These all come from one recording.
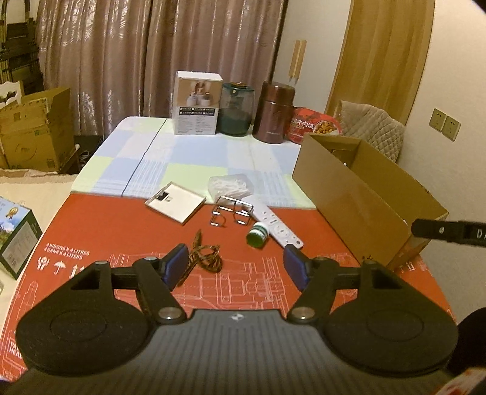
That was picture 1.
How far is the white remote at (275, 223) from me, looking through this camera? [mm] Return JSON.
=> {"value_mm": 411}
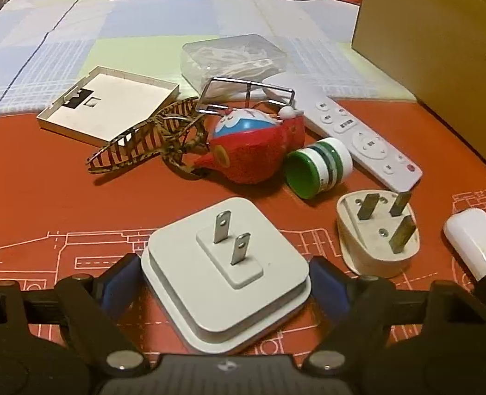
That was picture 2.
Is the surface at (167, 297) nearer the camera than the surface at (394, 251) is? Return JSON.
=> {"value": true}
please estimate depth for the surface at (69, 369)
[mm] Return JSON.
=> {"value_mm": 54}
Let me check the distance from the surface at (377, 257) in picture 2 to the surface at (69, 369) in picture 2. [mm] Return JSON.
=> {"value_mm": 151}
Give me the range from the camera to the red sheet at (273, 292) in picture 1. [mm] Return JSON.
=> {"value_mm": 309}
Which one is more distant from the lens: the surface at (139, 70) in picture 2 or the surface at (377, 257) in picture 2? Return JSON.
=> {"value": "surface at (139, 70) in picture 2"}
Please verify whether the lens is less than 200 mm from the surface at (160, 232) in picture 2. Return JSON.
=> {"value": true}
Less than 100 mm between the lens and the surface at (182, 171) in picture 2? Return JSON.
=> {"value": false}
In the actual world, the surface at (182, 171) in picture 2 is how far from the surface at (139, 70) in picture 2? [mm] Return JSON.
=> {"value_mm": 147}
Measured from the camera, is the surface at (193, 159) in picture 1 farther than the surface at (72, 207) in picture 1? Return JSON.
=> {"value": true}
